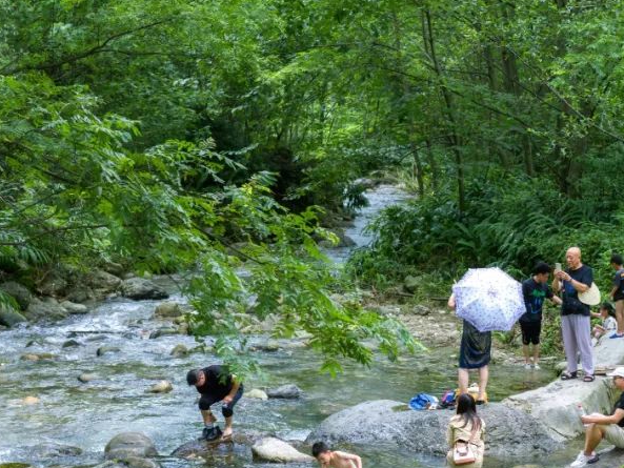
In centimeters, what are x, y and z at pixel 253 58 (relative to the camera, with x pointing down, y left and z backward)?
(-400, 136, -2284)

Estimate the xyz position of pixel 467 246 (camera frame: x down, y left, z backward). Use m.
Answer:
(0.29, -3.49, -22.51)

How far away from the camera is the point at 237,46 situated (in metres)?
21.1

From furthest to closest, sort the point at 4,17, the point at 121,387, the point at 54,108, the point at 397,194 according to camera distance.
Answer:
the point at 397,194 → the point at 4,17 → the point at 121,387 → the point at 54,108

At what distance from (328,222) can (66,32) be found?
570 inches

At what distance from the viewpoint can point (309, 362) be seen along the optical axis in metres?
17.1

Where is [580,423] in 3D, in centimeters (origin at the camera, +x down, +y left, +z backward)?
(231, -326, -1215)

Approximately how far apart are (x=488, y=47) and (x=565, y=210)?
392 centimetres

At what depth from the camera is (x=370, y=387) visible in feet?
49.4

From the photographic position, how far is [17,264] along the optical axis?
68.8 feet

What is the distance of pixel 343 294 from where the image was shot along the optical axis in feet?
69.5

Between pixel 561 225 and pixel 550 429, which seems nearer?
pixel 550 429

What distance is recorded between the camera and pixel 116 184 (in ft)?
21.0

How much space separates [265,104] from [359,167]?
11.6 ft

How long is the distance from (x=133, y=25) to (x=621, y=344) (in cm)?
1063

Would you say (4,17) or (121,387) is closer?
(121,387)

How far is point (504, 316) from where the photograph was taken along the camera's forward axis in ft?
39.1

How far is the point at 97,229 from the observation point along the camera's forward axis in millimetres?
7555

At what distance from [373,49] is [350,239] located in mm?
8547

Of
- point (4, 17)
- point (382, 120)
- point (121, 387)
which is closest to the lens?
point (121, 387)

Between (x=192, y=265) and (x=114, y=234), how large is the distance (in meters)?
0.70

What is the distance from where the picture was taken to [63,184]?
7091mm

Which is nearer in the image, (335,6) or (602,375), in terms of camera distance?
(602,375)
